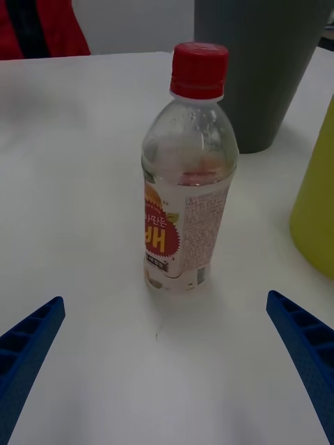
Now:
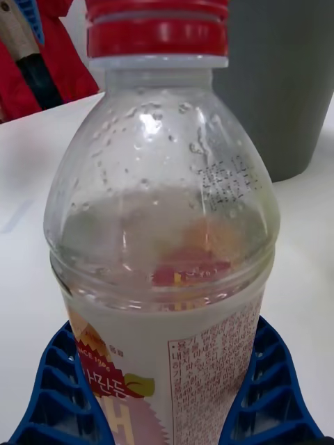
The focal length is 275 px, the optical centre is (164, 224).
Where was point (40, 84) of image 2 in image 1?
[29, 32]
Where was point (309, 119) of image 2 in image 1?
[276, 104]
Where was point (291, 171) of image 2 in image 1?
[255, 145]
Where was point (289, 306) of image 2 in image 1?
[238, 233]
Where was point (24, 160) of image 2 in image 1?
[16, 98]
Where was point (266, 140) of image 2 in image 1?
[241, 114]
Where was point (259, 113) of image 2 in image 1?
[239, 89]
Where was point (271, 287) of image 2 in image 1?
[228, 220]
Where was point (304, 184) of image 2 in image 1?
[264, 158]
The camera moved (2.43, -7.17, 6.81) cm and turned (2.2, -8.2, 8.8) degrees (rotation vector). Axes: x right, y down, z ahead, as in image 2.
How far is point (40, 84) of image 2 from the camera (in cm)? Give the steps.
In image 1: (29, 32)
Lens distortion: too large to triangulate
Estimated depth: about 110.9 cm
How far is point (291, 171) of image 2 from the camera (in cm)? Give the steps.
In image 1: (255, 145)
Lens distortion: small
Corrected for the turn = (255, 145) rotated by (-2.2, 8.2, -8.8) degrees = (286, 136)
Disparity in y = 136 - 171 = -35 px
Pixels from centre = 136 - 224 = -88 px
Depth = (focal length * move down - pixels from centre * move ahead) / disparity = (275 * (-7.17) - (-88) * 6.81) / (-35) = (-1971.75 - (-599.28)) / (-35) = -1372.47 / (-35) = 39.2 cm
